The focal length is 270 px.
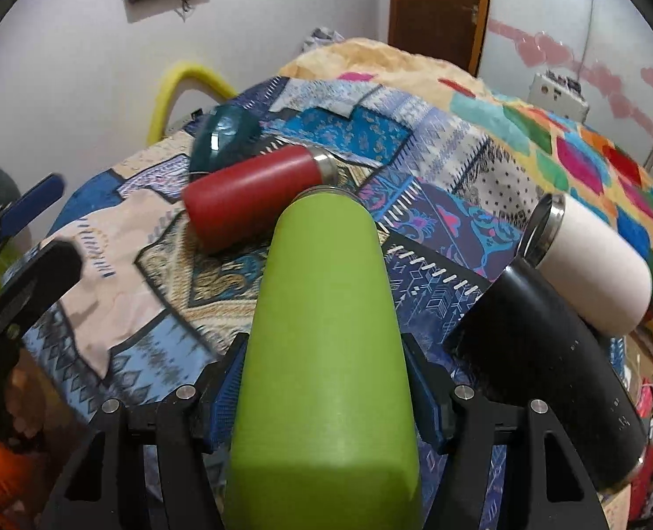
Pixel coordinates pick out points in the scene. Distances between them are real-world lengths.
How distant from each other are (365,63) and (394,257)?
0.644 m

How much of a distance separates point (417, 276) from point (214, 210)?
15.6cm

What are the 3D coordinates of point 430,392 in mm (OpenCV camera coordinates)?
(34, 40, 76)

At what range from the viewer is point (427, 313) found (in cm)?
17.9

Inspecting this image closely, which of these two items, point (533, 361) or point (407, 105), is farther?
point (407, 105)

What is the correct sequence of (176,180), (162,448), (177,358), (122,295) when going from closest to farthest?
(162,448) < (177,358) < (122,295) < (176,180)

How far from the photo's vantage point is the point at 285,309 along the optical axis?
9.7 centimetres

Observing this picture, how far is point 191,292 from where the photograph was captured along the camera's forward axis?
190mm

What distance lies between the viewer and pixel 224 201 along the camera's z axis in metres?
0.179

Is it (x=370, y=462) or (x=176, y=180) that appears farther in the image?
(x=176, y=180)

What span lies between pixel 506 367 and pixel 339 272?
4.69 inches

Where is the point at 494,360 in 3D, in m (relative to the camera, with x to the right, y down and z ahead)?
(0.101, 0.056, 0.134)

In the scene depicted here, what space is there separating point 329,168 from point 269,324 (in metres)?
0.154

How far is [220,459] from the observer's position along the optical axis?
0.116 m

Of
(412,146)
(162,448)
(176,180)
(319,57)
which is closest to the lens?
(162,448)

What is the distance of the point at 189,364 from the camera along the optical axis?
0.492ft

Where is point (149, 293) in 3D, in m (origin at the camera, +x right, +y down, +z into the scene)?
(-0.138, 0.022, 0.180)

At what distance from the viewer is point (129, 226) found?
0.234 meters

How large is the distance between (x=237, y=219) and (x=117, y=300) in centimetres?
13.0

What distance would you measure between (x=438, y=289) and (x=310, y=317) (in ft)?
0.439

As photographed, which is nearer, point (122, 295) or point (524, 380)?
point (524, 380)

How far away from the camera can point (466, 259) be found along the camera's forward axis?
0.689ft

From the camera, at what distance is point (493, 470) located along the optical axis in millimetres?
110
